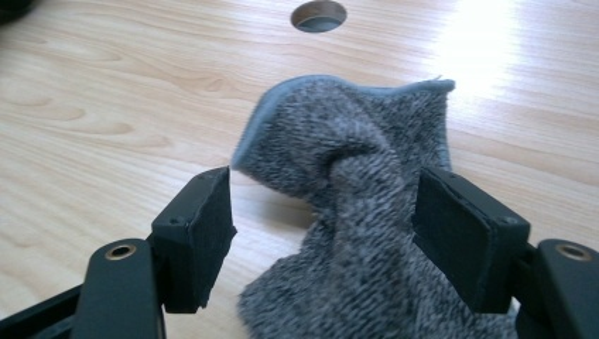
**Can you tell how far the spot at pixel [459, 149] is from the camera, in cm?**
~18.3 centimetres

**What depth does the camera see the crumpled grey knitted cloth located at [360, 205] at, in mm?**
~114 millimetres

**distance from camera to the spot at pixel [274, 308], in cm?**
~14.2 centimetres

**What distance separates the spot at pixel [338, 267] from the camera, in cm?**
~10.9 centimetres

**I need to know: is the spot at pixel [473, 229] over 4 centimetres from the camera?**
yes

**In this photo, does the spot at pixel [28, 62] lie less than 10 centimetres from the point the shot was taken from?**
no

